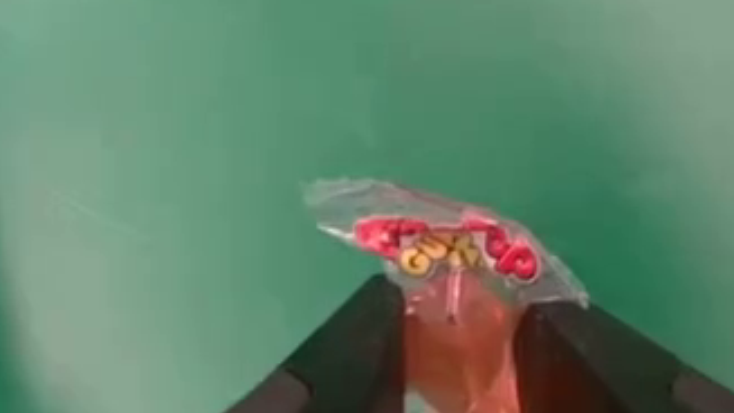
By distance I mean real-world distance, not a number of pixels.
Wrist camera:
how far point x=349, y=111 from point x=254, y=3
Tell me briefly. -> 0.027 metres or so.
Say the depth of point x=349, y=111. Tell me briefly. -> Close to 0.131 metres.
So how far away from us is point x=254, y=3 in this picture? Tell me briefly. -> 0.134 metres or so.
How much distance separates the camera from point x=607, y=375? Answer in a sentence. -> It's 0.071 metres away.
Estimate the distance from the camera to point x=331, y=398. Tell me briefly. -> Looks like 0.068 metres.
